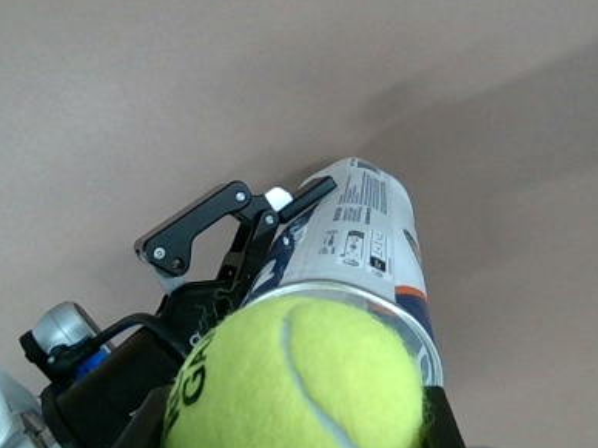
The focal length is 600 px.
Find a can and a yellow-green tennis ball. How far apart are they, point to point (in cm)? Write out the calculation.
Can: pixel (349, 253), depth ~ 22.1 cm
Yellow-green tennis ball: pixel (293, 445), depth ~ 11.7 cm
Difference in the image plane ~ 3.1 cm
Depth difference = 22.1 - 11.7 = 10.4 cm
Distance = sqrt(difference in the image plane**2 + depth difference**2) = sqrt(3.1**2 + 10.4**2) = 10.9 cm
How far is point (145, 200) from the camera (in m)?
0.457
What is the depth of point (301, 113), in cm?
41.3
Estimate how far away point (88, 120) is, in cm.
43.9
